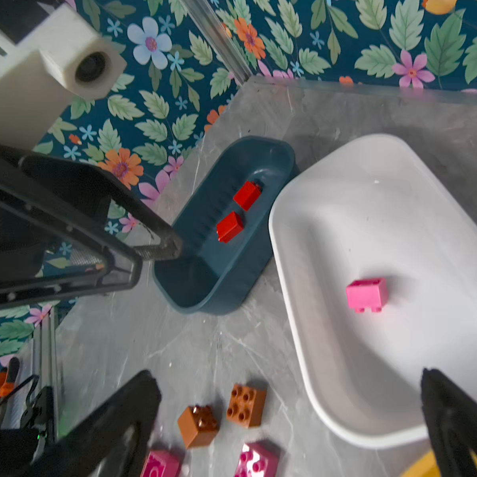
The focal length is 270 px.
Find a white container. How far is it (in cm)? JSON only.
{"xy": [366, 217], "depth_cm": 32.0}
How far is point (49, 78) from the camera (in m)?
0.130
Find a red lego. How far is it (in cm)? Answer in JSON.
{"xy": [231, 225], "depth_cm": 42.0}
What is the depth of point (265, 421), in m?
0.280
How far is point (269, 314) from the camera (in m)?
0.334
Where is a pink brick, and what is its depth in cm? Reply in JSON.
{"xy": [257, 462], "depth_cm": 24.3}
